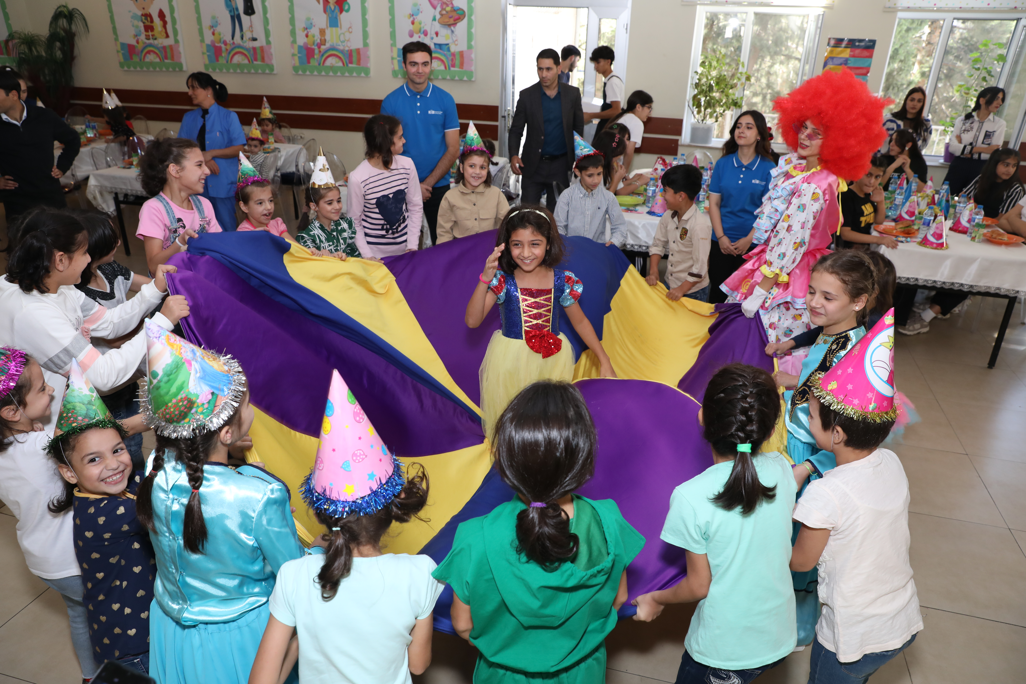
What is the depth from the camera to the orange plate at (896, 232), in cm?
448.8
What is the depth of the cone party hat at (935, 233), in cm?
421.5
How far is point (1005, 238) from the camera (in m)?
4.391
